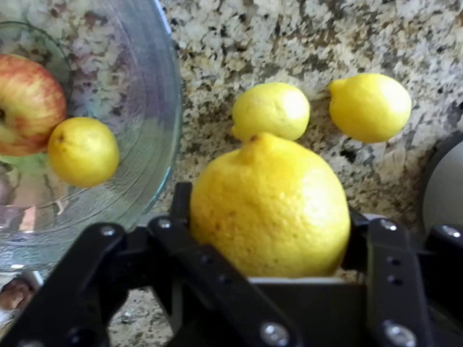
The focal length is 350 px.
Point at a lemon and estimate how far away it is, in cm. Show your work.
Location: (269, 216)
Endpoints: (190, 203), (347, 205)
Span in pixels = √((347 - 190)² + (205 - 203)²) = 157 px
Physical span ≈ 5.6 cm
Depth = focal length · physical span / span in pixels = 350 · 5.6 / 157 = 12.5 cm
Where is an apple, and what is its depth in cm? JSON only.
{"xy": [8, 103], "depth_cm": 26.3}
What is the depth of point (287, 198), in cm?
11.6
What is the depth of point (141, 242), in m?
0.120
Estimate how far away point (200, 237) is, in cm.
12.8
